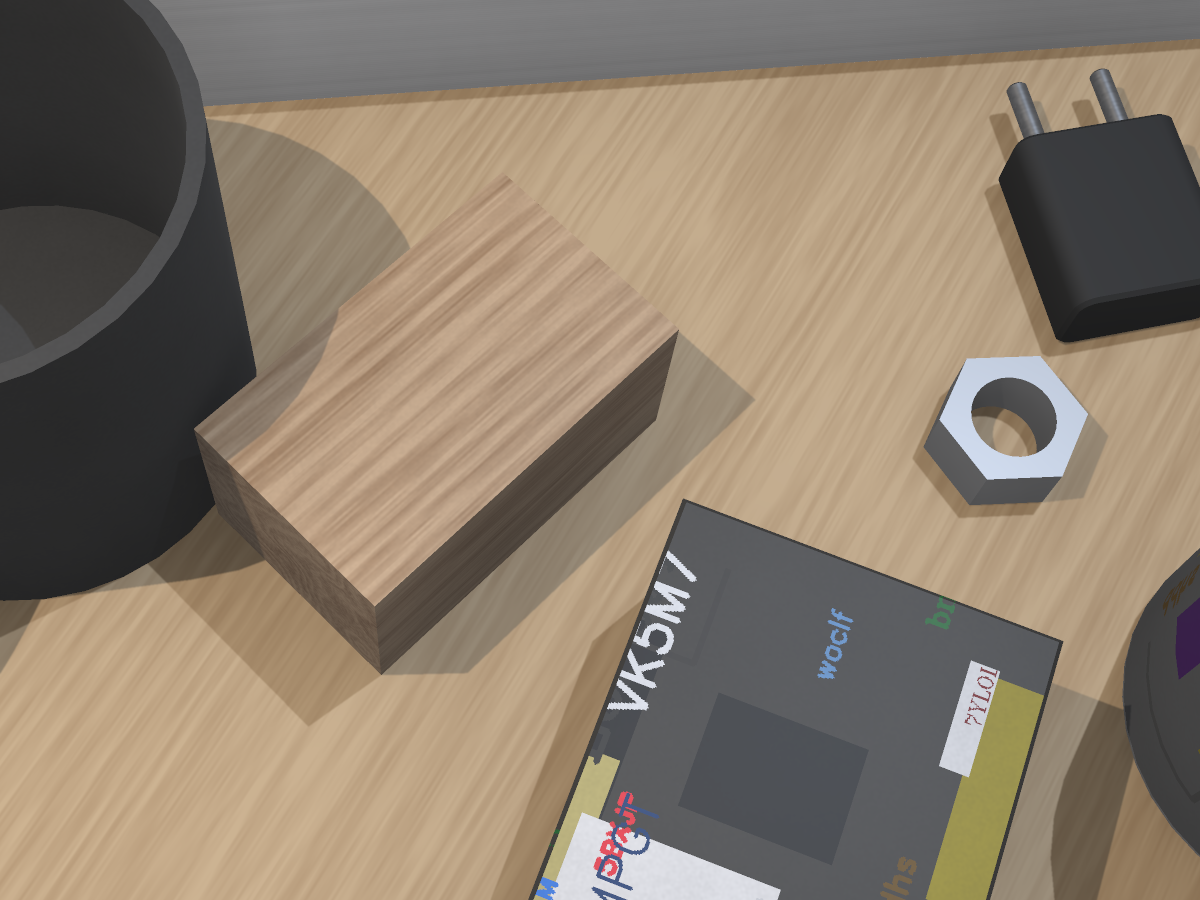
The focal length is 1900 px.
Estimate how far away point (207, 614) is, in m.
0.35
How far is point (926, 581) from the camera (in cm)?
36.8
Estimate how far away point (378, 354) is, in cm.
33.4
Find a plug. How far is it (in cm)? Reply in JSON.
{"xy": [1106, 218], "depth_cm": 38.2}
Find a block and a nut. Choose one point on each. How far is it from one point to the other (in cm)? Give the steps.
Block: at (438, 419), depth ≈ 33.0 cm
Nut: at (1017, 395), depth ≈ 37.8 cm
Offset across the image ≈ 11.1 cm
Depth offset = 37.8 - 33.0 = 4.8 cm
Distance = √(offset across the image² + depth offset²) = √(11.1² + 4.8²) = 12.1 cm
